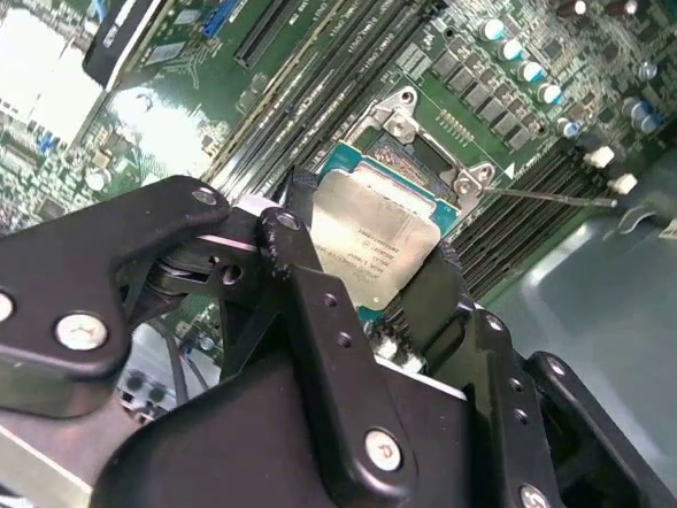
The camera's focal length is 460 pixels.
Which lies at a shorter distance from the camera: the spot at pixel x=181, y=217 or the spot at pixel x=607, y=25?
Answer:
The spot at pixel x=181, y=217
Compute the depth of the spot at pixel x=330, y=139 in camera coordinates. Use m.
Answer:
0.222 meters
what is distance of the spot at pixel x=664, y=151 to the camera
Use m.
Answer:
0.230 meters
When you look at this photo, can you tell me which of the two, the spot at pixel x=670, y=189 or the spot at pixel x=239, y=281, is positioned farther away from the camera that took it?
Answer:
The spot at pixel x=670, y=189
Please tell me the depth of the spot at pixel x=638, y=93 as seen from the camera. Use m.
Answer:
0.216 meters
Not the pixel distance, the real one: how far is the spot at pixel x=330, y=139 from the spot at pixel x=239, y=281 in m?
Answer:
0.131 meters
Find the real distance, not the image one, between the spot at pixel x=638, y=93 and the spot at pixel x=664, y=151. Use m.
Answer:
0.036 meters
